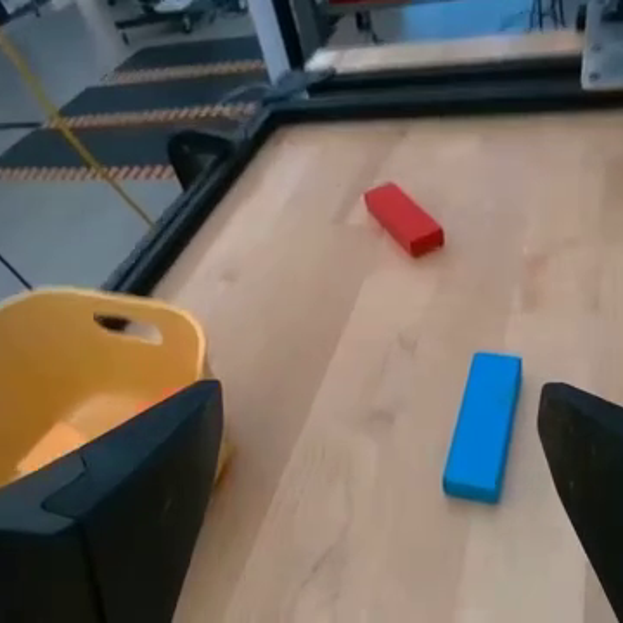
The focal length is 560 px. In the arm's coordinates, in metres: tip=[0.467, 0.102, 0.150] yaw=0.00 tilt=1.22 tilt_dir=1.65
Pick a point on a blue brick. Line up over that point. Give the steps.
Blue brick: at (483, 424)
Going straight down, the gripper lands: below the picture
Error right in the picture ≈ 0.032 m
Error up in the picture ≈ 0.095 m
Picture right, in the arm's axes = (cos(yaw), sin(yaw)) = (cos(0.00), sin(0.00)) = (1.000, 0.000)
Picture up, in the arm's axes = (-sin(yaw), cos(yaw)) = (0.000, 1.000)
Move = error right × picture right + error up × picture up = 0.032 × (1.000, 0.000) + 0.095 × (0.000, 1.000) = (0.032, 0.095) m
Goal = tip + move = (0.467, 0.102) + (0.032, 0.095) = (0.499, 0.197) m
Length of the move = √(0.032² + 0.095²) = 0.100 m
Already lined up (within 0.02 m)? 0.100 ≥ 0.02, so no
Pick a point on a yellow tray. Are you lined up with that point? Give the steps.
Yellow tray: at (37, 398)
Going straight down, the gripper lands: below the picture
Error right in the picture ≈ -0.211 m
Error up in the picture ≈ 0.143 m
Picture right, in the arm's axes = (cos(yaw), sin(yaw)) = (cos(0.00), sin(0.00)) = (1.000, 0.000)
Picture up, in the arm's axes = (-sin(yaw), cos(yaw)) = (0.000, 1.000)
Move = error right × picture right + error up × picture up = -0.211 × (1.000, 0.000) + 0.143 × (0.000, 1.000) = (-0.211, 0.143) m
Goal = tip + move = (0.467, 0.102) + (-0.211, 0.143) = (0.256, 0.245) m
Length of the move = √((-0.211)² + 0.143²) = 0.255 m
Lined up (within 0.02 m)? 0.255 ≥ 0.02, so no
